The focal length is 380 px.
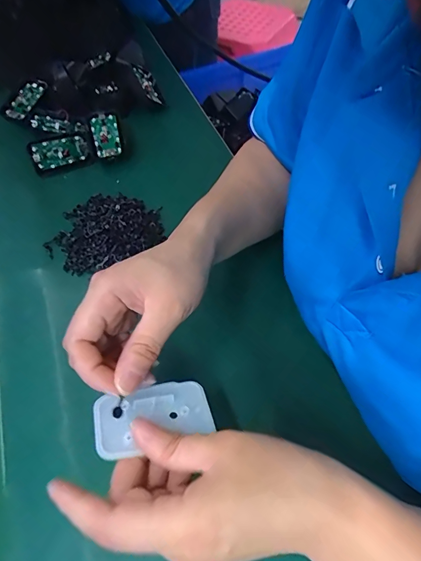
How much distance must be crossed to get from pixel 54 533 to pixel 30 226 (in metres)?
0.323

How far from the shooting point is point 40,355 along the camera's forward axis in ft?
1.124

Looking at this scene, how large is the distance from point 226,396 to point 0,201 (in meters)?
0.378

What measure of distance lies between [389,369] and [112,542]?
0.162m

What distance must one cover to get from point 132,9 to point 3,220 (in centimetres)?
44.0

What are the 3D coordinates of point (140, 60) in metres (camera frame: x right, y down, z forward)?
(-0.106, -0.331, 0.578)

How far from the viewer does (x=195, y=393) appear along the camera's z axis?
24.9cm

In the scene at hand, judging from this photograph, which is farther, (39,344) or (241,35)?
(241,35)

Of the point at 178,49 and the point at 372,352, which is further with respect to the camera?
the point at 178,49

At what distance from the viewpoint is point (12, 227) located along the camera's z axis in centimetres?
45.2

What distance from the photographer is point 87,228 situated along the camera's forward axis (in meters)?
0.402

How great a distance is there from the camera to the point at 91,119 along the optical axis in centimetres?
47.8

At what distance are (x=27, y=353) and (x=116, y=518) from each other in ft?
0.688

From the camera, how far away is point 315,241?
0.237m

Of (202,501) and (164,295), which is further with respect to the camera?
(164,295)

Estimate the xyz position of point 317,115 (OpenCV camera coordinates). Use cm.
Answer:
(6.5, -10.0, 23.2)

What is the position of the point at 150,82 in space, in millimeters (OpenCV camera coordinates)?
(-86, -286, 552)

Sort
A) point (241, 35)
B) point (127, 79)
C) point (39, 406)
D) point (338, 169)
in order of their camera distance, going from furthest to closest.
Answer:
point (241, 35)
point (127, 79)
point (39, 406)
point (338, 169)

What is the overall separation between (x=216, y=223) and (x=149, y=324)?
93 mm

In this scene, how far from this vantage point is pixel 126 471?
0.679ft

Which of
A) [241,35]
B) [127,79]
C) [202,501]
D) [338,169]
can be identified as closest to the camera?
[202,501]

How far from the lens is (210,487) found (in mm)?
175

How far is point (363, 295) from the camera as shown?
0.208m
